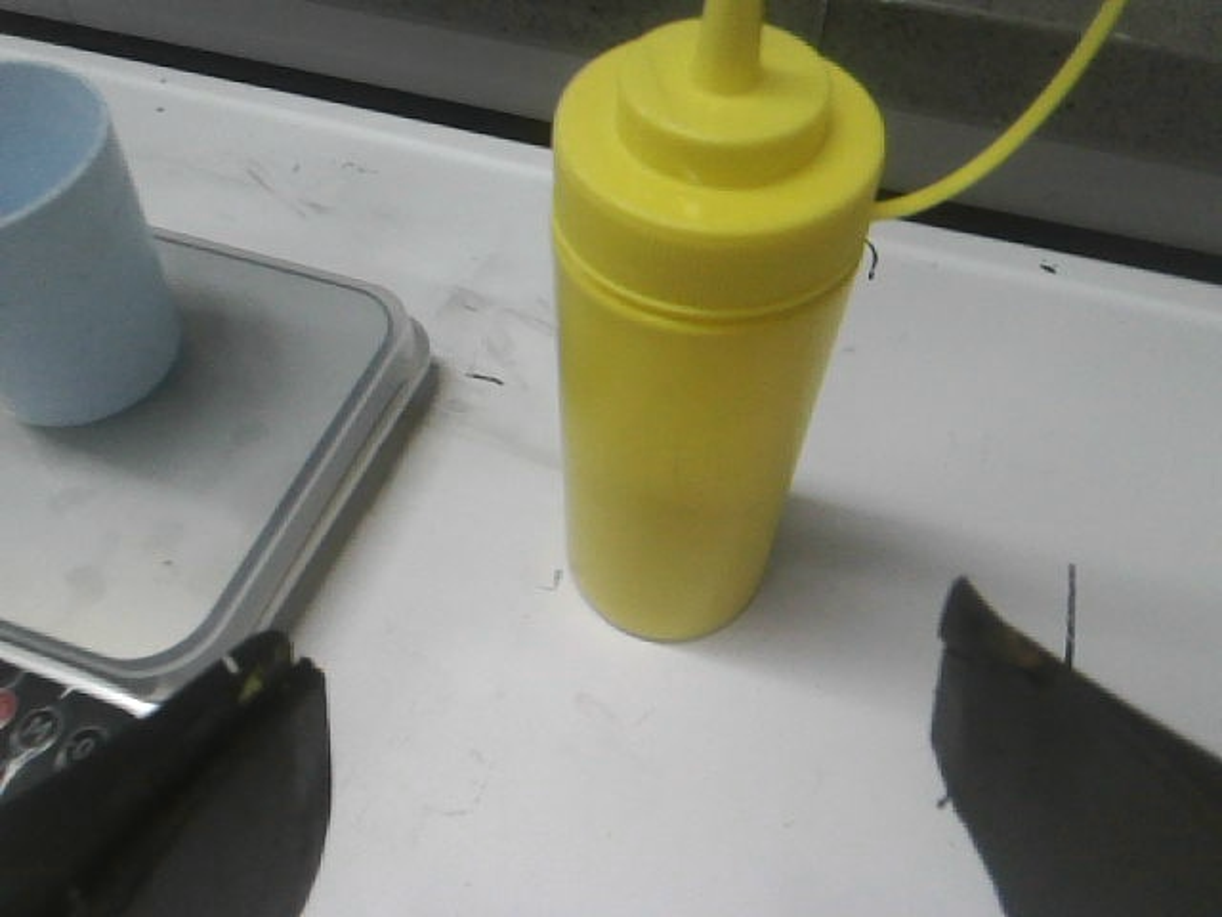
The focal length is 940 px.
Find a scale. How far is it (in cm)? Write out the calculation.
Position in the image: (163, 524)
Edge pixels: (52, 667), (290, 267)
Size in pixels = sqrt((290 - 52)**2 + (667 - 267)**2) = 465 px
True size ~ 14.4 cm
Depth = focal length * true size / size in pixels = 940 * 14.4 / 465 = 29.1 cm
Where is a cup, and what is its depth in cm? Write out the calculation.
Position in the image: (90, 333)
Edge pixels: (90, 86), (90, 421)
Size in pixels = 421 - 86 = 335 px
True size ~ 9.3 cm
Depth = focal length * true size / size in pixels = 940 * 9.3 / 335 = 26.1 cm
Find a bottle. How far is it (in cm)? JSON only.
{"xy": [718, 151], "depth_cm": 15.5}
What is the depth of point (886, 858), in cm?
24.9
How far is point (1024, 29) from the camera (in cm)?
31.6
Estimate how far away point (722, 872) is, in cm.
24.6
